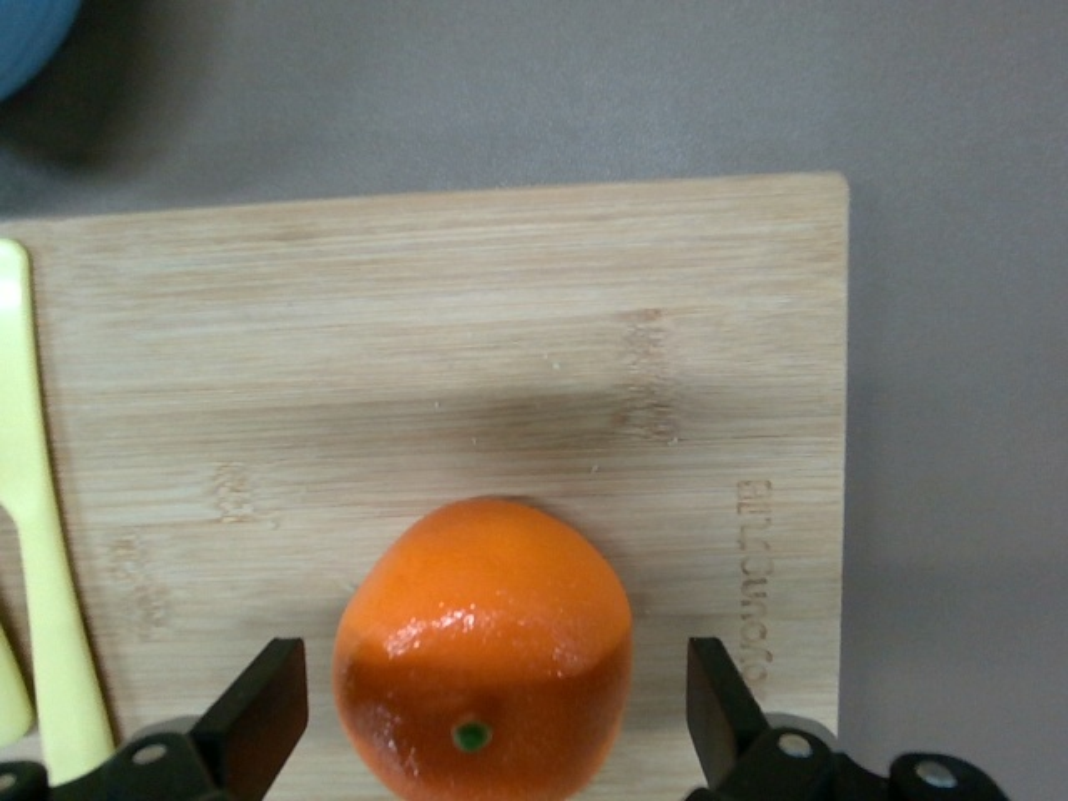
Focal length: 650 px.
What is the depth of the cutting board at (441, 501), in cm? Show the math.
Actual size ≈ 22.8 cm
Endpoints: (67, 521), (842, 481)
Size in the image = sqrt((842 - 67)^2 + (521 - 481)^2) = 776 px
Distance from the camera = focal length * actual size / size in the image = 650 * 22.8 / 776 = 19.1 cm
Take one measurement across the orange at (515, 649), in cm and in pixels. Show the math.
Actual size ≈ 7.0 cm
Endpoints: (336, 649), (629, 649)
Size in the image = 629 - 336 = 293 px
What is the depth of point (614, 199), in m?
0.17
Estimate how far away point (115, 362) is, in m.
0.18
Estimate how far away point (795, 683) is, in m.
0.19
